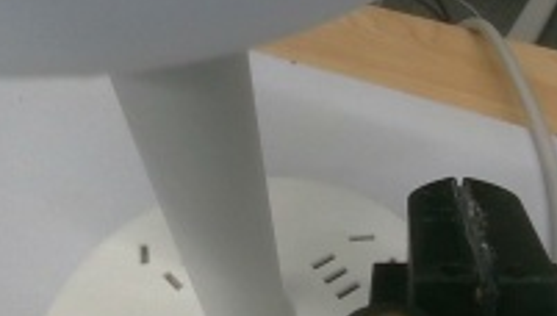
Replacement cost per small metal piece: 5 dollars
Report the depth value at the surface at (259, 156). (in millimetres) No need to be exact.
Roughly 121 millimetres.
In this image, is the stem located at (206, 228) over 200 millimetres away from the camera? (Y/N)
N.
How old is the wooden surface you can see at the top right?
Can't tell from the photo.
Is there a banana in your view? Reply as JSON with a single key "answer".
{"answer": "no"}
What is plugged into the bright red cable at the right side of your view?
The cable at the right is whitish-grey, not red, and I can't see what it's plugged into.
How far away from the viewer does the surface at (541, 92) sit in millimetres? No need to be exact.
Roughly 307 millimetres.
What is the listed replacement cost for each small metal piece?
5 dollars
